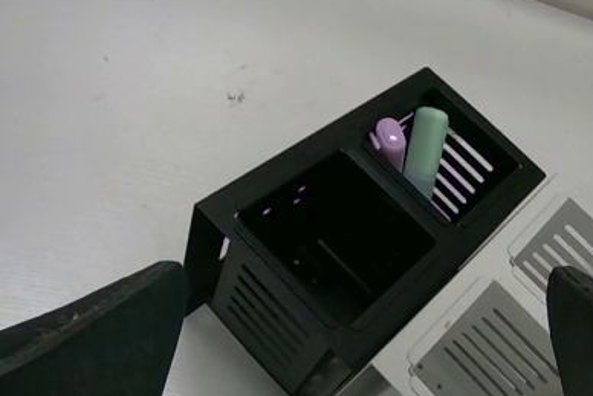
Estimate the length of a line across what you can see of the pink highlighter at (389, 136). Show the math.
Actual size ≈ 2.4 cm
Edge pixels: (389, 118), (389, 161)
Size in the image = 161 − 118 = 43 px
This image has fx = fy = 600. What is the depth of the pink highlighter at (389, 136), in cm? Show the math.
Depth = focal length × actual size ÷ size in the image = 600 × 2.4 ÷ 43 = 33.5 cm
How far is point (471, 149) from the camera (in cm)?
39.0
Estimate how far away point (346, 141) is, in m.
0.329
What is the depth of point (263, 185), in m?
0.295
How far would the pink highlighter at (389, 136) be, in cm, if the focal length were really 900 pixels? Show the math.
Depth = focal length × actual size ÷ size in the image = 900 × 2.4 ÷ 43 = 50.2 cm
